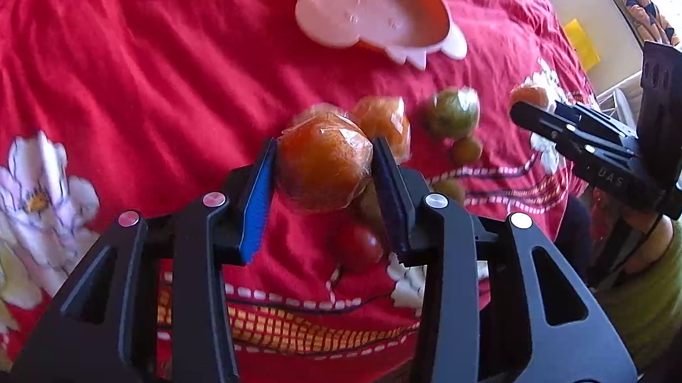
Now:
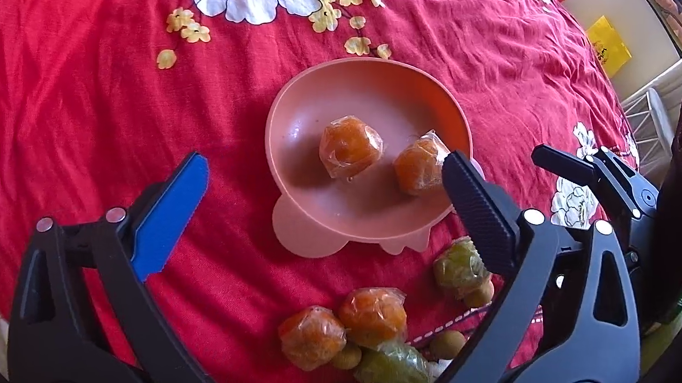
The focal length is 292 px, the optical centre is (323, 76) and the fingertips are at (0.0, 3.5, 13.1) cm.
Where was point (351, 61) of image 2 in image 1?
out of view
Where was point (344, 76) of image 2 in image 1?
out of view
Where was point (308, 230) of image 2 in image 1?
[325, 21]
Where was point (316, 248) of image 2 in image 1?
[333, 35]
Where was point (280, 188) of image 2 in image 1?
out of view
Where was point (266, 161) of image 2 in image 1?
out of view
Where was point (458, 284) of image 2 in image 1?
[448, 123]
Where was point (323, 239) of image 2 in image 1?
[339, 31]
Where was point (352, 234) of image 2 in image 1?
[362, 34]
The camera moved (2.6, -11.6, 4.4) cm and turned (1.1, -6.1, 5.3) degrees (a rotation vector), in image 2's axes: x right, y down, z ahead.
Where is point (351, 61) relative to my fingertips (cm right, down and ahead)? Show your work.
Same point in image 1: out of view, so can't triangulate
Estimated depth ≈ 22.2 cm
Right of the camera = (x - centre x) * depth / focal length = (351 - 323) * 22.2 / 292 = 2.1 cm
Down from the camera = (y - centre y) * depth / focal length = (61 - 76) * 22.2 / 292 = -1.1 cm
Offset = (right, down, depth) - fingertips = (2.1, -1.1, 22.2) - (0.0, 3.5, 13.1) = (2.1, -4.6, 9.1) cm
Between the fingers? no
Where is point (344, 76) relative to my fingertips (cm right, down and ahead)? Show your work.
Same point in image 1: out of view, so can't triangulate
Estimated depth ≈ 22.1 cm
Right of the camera = (x - centre x) * depth / focal length = (344 - 323) * 22.1 / 292 = 1.6 cm
Down from the camera = (y - centre y) * depth / focal length = (76 - 76) * 22.1 / 292 = 0.0 cm
Offset = (right, down, depth) - fingertips = (1.6, 0.0, 22.1) - (0.0, 3.5, 13.1) = (1.6, -3.5, 9.0) cm
Between the fingers? no
